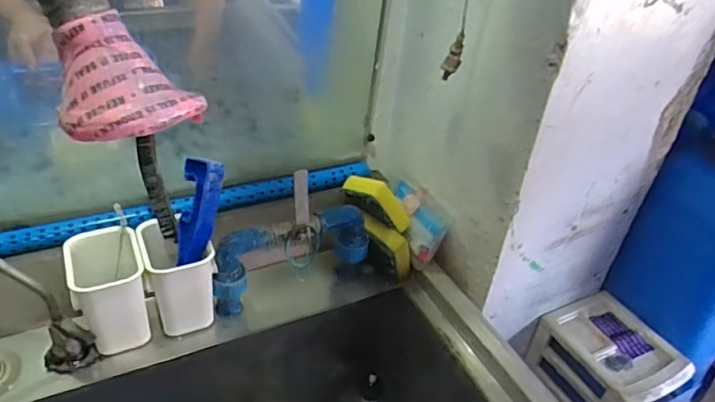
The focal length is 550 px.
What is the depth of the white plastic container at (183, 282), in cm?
63.6
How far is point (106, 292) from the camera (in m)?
0.562
